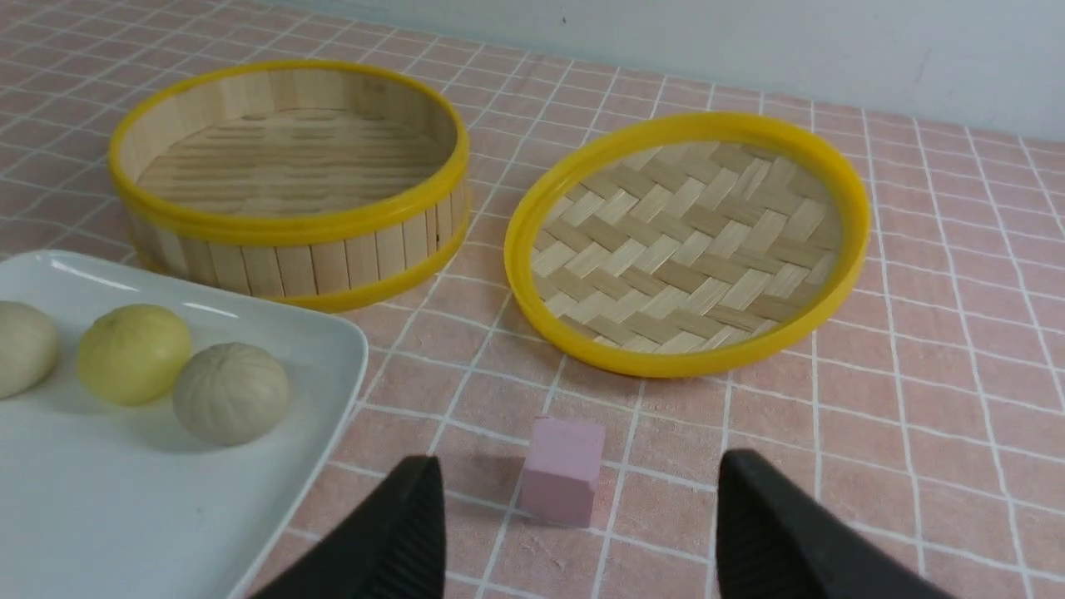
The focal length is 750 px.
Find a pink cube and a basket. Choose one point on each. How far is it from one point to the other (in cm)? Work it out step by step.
Pink cube: pixel (560, 475), depth ≈ 33.8 cm
Basket: pixel (289, 160), depth ≈ 54.0 cm
Gap in the image plane ≈ 26.2 cm
Depth gap = 54.0 - 33.8 = 20.2 cm
Straight-line distance = √(gap in the image plane² + depth gap²) = √(26.2² + 20.2²) = 33.1 cm
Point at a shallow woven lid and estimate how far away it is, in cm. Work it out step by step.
Pixel: (686, 248)
Opposite edges: (530, 265), (841, 231)
Span in the image = √((841 - 530)² + (265 - 231)²) = 313 px
True span ≈ 19.2 cm
Depth = focal length × true span / span in the image = 750 × 19.2 / 313 = 46.0 cm
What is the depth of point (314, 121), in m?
0.582
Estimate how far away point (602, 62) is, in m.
0.776
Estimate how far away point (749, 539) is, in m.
0.101
